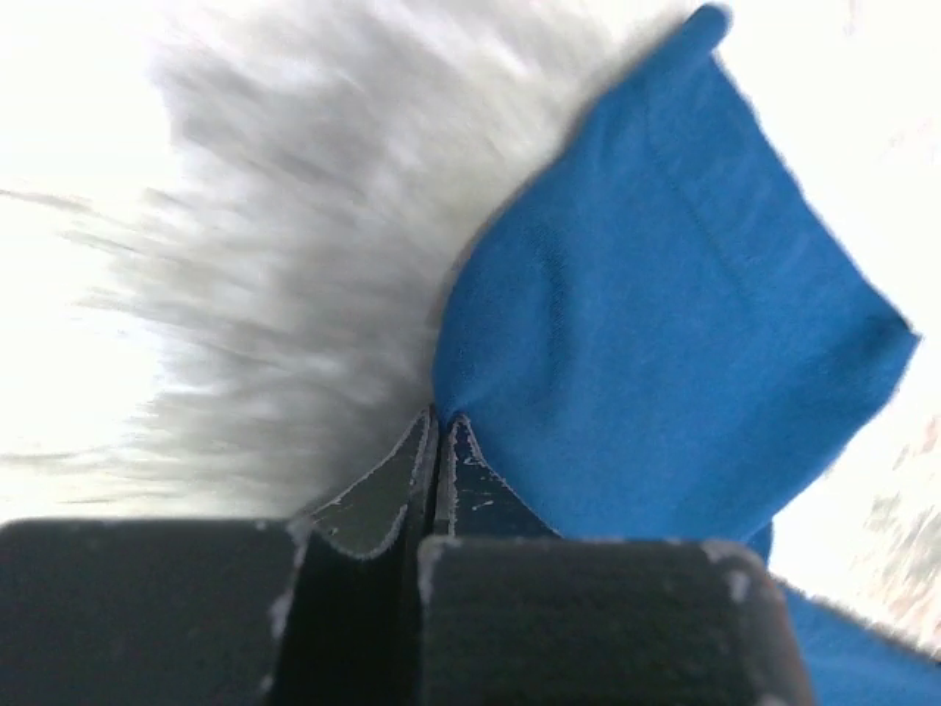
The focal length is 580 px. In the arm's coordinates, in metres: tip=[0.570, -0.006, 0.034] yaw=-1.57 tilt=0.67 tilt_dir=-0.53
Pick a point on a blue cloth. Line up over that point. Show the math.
Blue cloth: pixel (665, 346)
Spot straight below the gripper: (429, 405)
Error right in the image ~ 0.079 m
Error up in the image ~ 0.010 m
Image right, in the arm's axes = (cos(yaw), sin(yaw)) = (cos(-1.57), sin(-1.57)) = (0.001, -1.000)
Image up, in the arm's axes = (-sin(yaw), cos(yaw)) = (1.000, 0.001)
Move = error right * image right + error up * image up = 0.079 * (0.001, -1.000) + 0.010 * (1.000, 0.001) = (0.010, -0.079) m
New position = tip + move = (0.570, -0.006) + (0.010, -0.079) = (0.580, -0.085) m
Length of the move = sqrt(0.010**2 + (-0.079)**2) = 0.080 m
Already lined up (within 0.02 m)? 0.080 >= 0.02, so no
